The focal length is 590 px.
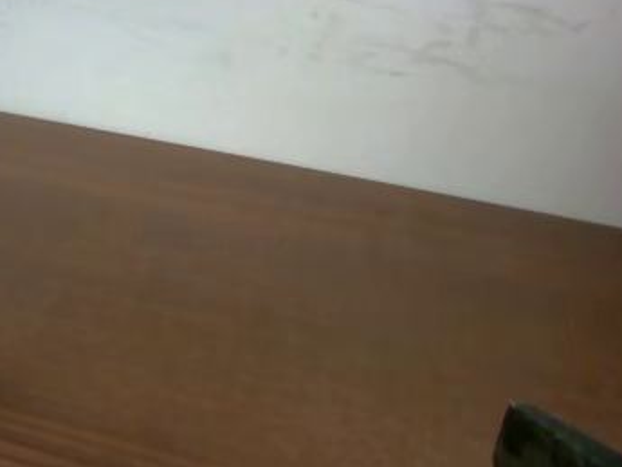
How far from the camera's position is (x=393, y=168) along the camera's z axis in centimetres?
64.0

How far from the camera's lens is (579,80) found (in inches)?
23.35

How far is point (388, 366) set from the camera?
38.8cm

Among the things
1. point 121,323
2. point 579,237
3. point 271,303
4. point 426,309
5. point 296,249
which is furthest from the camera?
point 579,237

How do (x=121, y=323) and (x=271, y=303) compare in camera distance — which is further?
(x=271, y=303)

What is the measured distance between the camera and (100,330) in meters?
0.350

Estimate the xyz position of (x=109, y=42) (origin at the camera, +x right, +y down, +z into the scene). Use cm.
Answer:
(-20.6, -19.6, 56.9)

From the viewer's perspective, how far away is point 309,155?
63.3 centimetres

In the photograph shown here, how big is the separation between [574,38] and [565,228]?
18.6 cm

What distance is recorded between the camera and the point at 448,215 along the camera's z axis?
0.609m

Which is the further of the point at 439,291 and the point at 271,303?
the point at 439,291

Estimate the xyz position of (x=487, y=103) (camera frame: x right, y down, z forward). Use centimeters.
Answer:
(16.9, -12.7, 60.4)

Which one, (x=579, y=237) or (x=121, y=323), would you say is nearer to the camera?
(x=121, y=323)

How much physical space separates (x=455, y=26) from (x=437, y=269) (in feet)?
0.758

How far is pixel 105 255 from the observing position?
0.419 meters

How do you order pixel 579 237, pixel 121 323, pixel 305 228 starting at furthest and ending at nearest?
pixel 579 237, pixel 305 228, pixel 121 323

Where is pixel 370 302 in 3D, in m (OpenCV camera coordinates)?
(0.042, 0.050, 0.448)

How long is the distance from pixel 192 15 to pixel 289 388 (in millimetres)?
383

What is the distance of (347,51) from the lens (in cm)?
57.8

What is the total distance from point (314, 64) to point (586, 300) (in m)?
0.318

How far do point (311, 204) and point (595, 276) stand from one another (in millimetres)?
256

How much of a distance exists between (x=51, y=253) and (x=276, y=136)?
289mm

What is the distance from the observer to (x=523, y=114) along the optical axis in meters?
0.610
